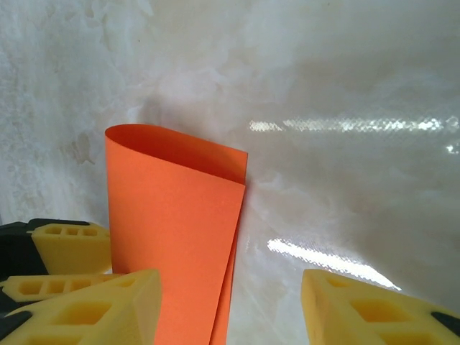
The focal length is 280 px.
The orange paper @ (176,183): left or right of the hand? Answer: left
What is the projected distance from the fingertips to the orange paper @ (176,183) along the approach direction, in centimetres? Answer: 5.2 cm
